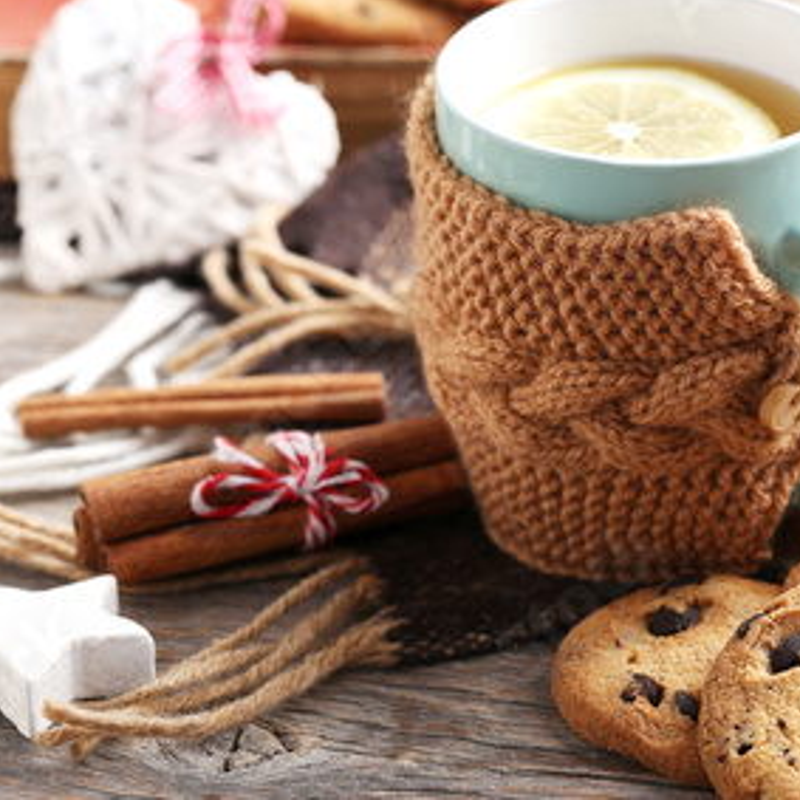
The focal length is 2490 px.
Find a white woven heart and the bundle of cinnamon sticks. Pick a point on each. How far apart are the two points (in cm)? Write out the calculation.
White woven heart: pixel (142, 151), depth ~ 61.3 cm
Bundle of cinnamon sticks: pixel (193, 544), depth ~ 51.9 cm
Gap in the image plane ~ 9.1 cm
Depth gap = 61.3 - 51.9 = 9.4 cm
Distance = sqrt(gap in the image plane**2 + depth gap**2) = sqrt(9.1**2 + 9.4**2) = 13.1 cm
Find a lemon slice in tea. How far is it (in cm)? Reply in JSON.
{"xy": [631, 114], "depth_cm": 49.7}
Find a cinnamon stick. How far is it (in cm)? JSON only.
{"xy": [182, 476], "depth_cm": 52.6}
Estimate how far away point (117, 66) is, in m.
0.619
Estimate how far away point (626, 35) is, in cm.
51.8
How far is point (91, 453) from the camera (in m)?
0.559
